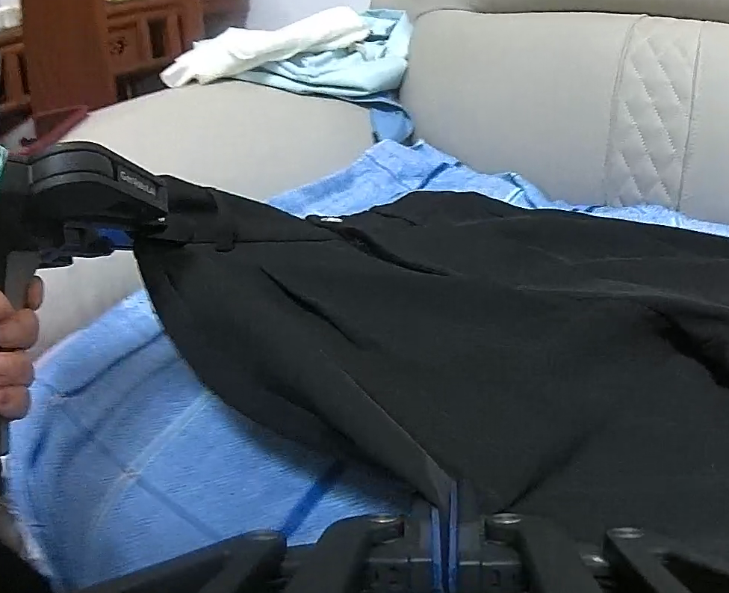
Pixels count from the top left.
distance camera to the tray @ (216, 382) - tray not found
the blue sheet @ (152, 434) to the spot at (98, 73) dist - 652 millimeters
